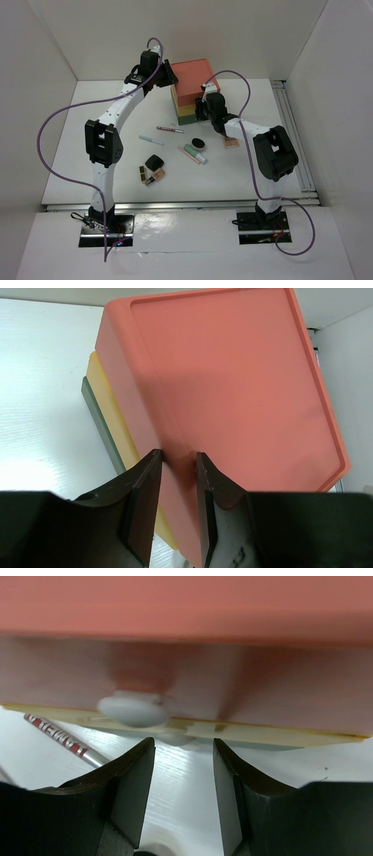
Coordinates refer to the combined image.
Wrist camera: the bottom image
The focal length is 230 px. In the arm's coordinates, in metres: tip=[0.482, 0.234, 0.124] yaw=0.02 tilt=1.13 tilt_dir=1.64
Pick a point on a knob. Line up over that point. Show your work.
Knob: at (131, 709)
Spot straight below the gripper: (182, 743)
Gap right in the picture: about -0.002 m
Gap up in the picture: about -0.001 m
Picture right, in the arm's axes = (cos(yaw), sin(yaw)) = (cos(0.02), sin(0.02)) = (1.000, 0.020)
Picture up, in the arm's axes = (-sin(yaw), cos(yaw)) = (-0.020, 1.000)
Move = gap right * picture right + gap up * picture up = -0.002 * (1.000, 0.020) + (-0.001) * (-0.020, 1.000) = (-0.002, -0.001) m
Target = tip + move = (0.482, 0.234) + (-0.002, -0.001) = (0.480, 0.233) m
Length of the move = sqrt((-0.002)^2 + (-0.001)^2) = 0.002 m
Lined up to begin with (within 0.02 m)? 0.002 < 0.02, so yes
